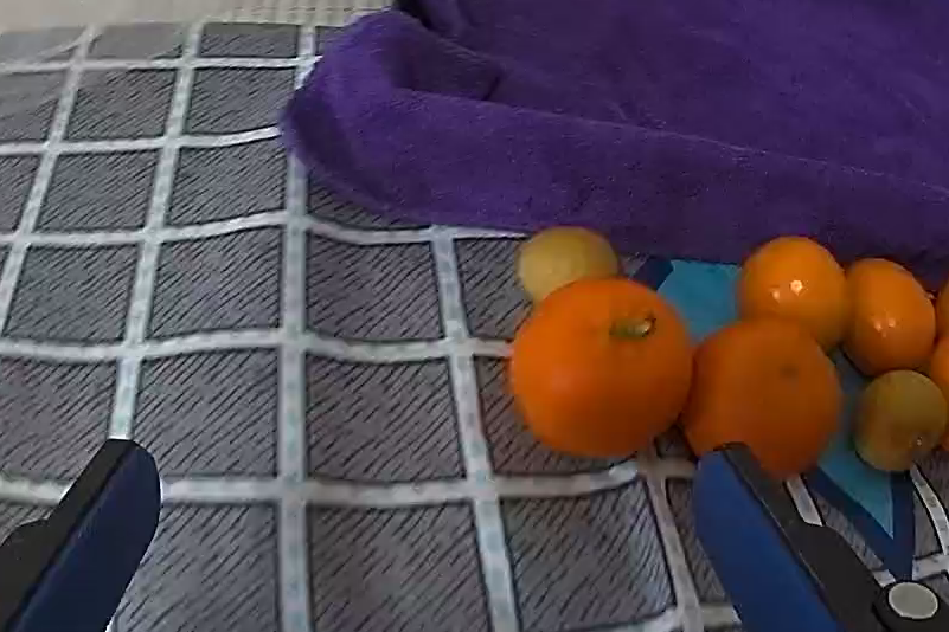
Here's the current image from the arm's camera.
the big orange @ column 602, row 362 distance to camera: 15 cm
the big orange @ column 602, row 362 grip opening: 4 cm
